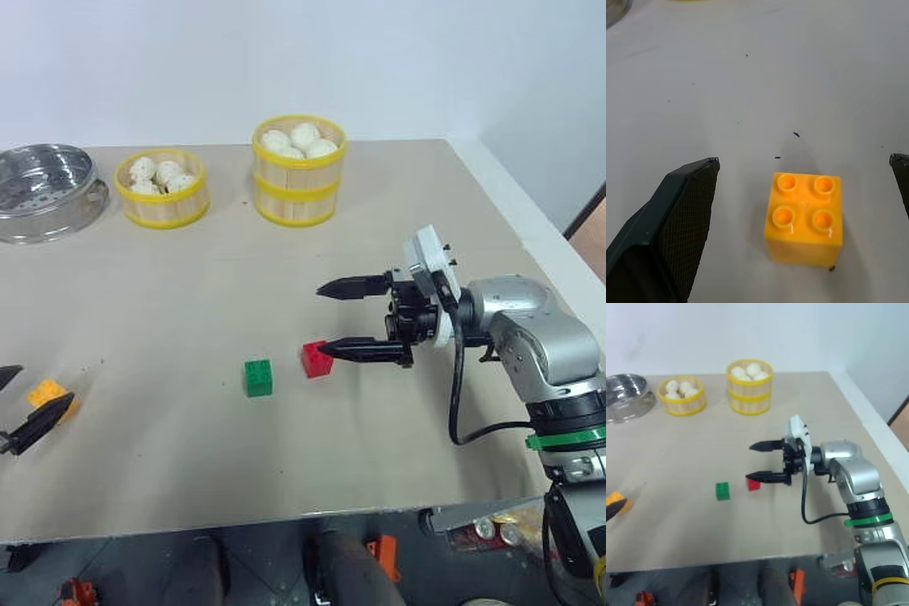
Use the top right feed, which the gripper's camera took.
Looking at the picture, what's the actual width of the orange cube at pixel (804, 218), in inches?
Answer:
Close to 1.3 in.
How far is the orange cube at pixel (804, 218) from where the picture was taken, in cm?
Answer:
Roughly 11.2 cm.
